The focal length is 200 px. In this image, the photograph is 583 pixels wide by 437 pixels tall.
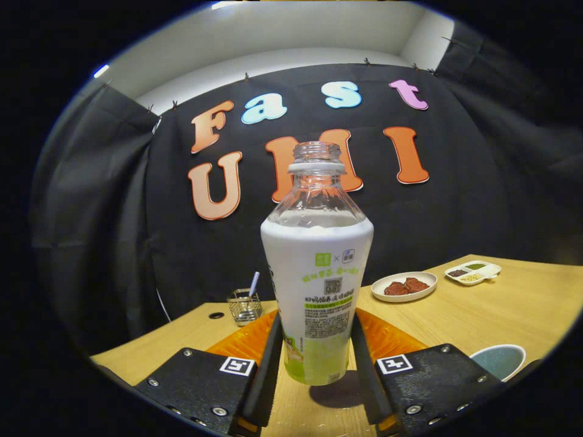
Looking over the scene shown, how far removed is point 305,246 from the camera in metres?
0.081

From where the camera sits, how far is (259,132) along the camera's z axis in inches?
30.17

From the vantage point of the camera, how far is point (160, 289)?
2.465 ft

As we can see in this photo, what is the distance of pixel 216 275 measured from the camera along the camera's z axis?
2.452 ft

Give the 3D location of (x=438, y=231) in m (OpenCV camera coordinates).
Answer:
(0.570, 0.053, 0.620)

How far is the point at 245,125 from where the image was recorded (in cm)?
78.6

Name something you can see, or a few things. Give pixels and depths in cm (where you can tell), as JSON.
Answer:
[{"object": "uncapped bottle", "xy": [316, 291], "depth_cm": 8.6}, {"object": "cup", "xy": [500, 361]}, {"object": "wire basket", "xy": [244, 306]}, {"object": "divided dish", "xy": [473, 272], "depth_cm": 32.8}, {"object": "plate", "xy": [404, 287], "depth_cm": 40.7}, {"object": "wooden table", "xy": [469, 321], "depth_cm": 17.8}]

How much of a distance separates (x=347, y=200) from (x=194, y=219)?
2.678 ft

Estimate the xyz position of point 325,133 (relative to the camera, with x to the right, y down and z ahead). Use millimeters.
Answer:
(123, -390, 715)

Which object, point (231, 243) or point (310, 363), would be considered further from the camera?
point (231, 243)

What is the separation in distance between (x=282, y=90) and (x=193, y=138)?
509mm

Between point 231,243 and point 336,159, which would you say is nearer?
point 336,159

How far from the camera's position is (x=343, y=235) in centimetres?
8.1

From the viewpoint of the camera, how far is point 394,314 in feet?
1.036

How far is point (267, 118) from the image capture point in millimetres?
772

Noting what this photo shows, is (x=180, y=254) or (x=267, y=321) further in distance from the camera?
(x=180, y=254)

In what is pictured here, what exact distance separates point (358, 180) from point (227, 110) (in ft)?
2.481

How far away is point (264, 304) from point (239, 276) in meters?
0.213
